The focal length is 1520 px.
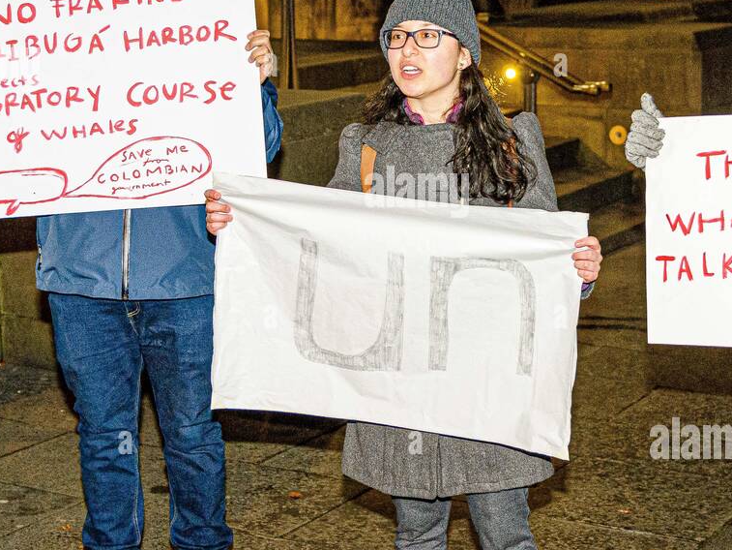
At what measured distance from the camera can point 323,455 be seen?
6.41 meters

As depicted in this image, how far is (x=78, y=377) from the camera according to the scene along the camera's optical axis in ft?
14.7

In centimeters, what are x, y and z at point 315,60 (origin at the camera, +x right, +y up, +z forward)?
(-40, 169, 1196)

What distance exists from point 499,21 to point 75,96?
28.1 ft

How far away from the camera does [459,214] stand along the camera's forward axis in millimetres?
3814

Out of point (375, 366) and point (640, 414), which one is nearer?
point (375, 366)

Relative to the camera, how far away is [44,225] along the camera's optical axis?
15.1 ft

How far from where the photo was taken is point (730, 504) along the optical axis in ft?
18.8

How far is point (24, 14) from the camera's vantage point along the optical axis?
4.46 meters

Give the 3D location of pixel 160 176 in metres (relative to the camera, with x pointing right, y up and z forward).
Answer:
(-0.59, 0.28, 4.41)

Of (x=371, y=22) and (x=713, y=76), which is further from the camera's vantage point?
(x=371, y=22)

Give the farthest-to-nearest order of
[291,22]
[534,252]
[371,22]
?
[371,22]
[291,22]
[534,252]

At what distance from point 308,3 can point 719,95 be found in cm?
514

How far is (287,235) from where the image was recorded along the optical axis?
13.2 feet

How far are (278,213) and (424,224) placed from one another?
423mm

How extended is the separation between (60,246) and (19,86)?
48cm

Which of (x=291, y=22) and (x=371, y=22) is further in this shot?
(x=371, y=22)

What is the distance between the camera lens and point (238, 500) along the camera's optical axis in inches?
232

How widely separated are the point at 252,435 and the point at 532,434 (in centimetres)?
305

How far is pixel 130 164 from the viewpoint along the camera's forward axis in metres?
4.42

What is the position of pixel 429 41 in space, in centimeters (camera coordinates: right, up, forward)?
(16, 58, 378)

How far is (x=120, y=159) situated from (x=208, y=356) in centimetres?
63

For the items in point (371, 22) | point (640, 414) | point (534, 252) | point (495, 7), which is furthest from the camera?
point (371, 22)
